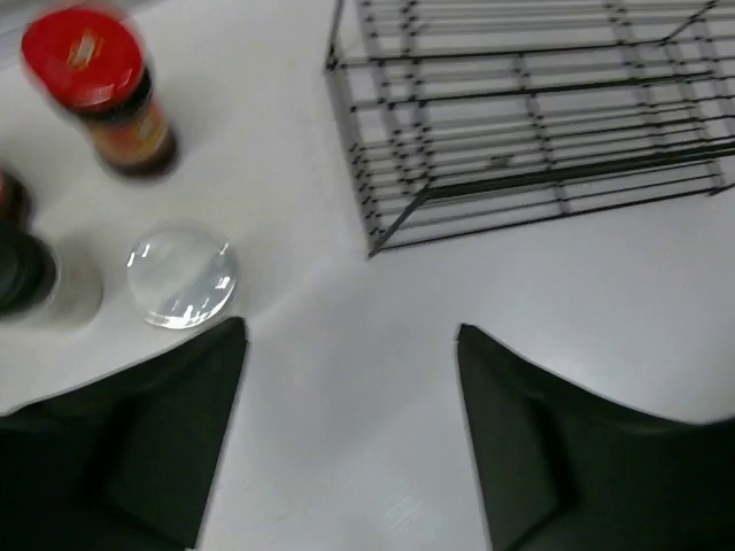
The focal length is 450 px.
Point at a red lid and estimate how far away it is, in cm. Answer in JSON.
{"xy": [85, 56], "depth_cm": 26.6}
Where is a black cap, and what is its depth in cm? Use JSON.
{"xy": [26, 261], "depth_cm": 26.3}
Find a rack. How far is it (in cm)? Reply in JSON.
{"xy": [488, 115], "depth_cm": 47.9}
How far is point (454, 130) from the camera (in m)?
0.467
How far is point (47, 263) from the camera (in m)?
0.275
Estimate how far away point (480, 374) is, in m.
0.117
